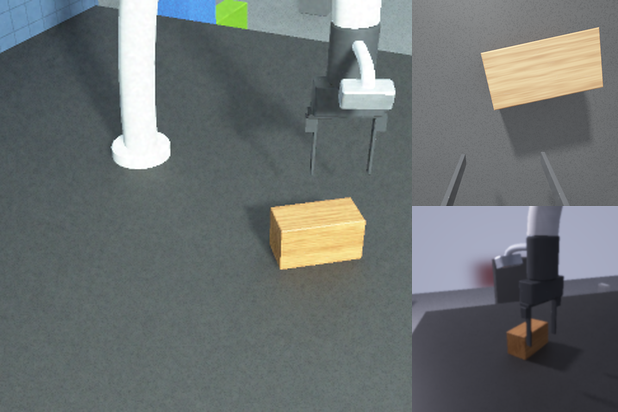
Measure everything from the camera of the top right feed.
Q: I want to know how far the spot at 595,72 is from the camera.
A: about 15.2 centimeters
Q: Would you say the spot at 437,78 is behind the block at 544,69, depth-wise, from the camera's view? Yes or no?
A: yes
Q: how about the spot at 453,8, is it farther than 30 centimeters from the camera
Yes or no?
A: no
Q: How far into the scene is the spot at 542,125, counting from the camera?
A: about 22.1 centimeters
Q: Estimate how far the spot at 467,201 lies from the block at 544,69 in the physical scene.
A: about 21.9 centimeters
